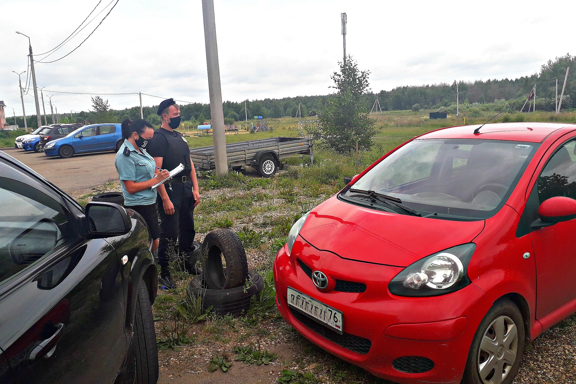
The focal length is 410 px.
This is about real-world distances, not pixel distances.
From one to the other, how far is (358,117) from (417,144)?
10339 mm

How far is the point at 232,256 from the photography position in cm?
367

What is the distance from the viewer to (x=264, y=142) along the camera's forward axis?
14.7 metres

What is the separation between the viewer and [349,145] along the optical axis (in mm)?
13805

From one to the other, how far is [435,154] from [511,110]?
45.7m

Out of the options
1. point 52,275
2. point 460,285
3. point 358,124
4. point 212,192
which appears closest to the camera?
point 52,275

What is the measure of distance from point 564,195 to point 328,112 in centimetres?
1132

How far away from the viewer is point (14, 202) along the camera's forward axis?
1.85 m

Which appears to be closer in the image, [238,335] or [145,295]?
[145,295]

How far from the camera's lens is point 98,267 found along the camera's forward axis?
199 cm

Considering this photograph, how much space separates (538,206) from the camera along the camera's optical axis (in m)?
2.67

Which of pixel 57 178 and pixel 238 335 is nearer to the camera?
pixel 238 335

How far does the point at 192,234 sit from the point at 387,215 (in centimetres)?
273

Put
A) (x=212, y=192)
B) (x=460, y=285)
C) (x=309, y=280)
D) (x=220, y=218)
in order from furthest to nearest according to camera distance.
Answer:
(x=212, y=192) > (x=220, y=218) > (x=309, y=280) > (x=460, y=285)

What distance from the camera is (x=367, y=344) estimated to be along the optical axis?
2434mm

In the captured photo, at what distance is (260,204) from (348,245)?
592cm

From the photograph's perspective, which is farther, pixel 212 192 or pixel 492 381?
pixel 212 192

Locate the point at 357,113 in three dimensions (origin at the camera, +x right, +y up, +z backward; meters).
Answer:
(2.34, 2.64, -13.73)

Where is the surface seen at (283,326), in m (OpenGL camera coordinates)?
(-0.04, -1.16, -3.52)

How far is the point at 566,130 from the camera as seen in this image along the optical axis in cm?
313

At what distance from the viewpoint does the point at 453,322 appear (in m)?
2.19

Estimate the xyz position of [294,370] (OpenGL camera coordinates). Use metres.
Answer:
(0.05, -1.25, -2.87)

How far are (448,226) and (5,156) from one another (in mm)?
2469
